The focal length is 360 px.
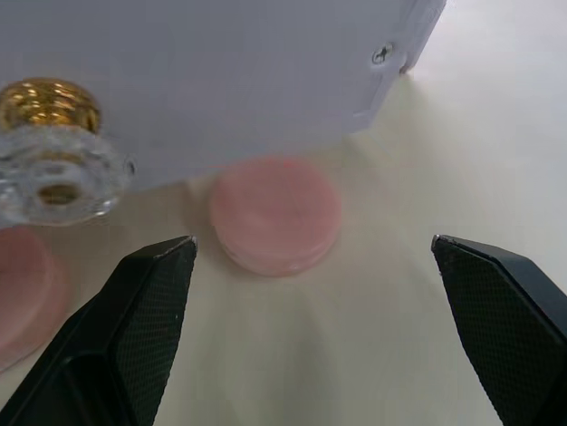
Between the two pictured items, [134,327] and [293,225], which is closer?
[134,327]

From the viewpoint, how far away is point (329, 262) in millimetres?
148

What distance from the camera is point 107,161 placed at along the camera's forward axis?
0.240 ft

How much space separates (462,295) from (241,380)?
0.242ft

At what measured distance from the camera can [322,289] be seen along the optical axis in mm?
142

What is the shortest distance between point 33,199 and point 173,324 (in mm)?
39

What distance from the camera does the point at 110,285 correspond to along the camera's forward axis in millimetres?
69

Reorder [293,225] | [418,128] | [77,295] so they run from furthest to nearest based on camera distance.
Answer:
[418,128], [293,225], [77,295]

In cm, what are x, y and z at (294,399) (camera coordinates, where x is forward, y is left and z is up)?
(11.7, -0.4, -6.1)

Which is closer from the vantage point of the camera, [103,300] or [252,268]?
[103,300]

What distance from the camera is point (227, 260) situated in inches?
5.62

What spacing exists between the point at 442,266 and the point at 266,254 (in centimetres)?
7.2

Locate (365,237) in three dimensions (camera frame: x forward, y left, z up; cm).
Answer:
(15.6, -3.6, -1.1)

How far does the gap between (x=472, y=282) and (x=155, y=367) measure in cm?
7.1

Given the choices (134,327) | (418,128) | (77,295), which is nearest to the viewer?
(134,327)

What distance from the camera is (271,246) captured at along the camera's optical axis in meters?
0.148

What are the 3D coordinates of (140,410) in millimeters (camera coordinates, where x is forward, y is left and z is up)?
(63, 25, -35)

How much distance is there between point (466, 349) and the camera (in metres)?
0.081

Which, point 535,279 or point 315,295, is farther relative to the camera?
point 315,295

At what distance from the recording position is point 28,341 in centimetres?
11.5

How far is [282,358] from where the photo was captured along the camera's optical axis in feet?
0.409

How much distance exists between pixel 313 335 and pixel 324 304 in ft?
0.042

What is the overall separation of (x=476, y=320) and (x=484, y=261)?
13 millimetres
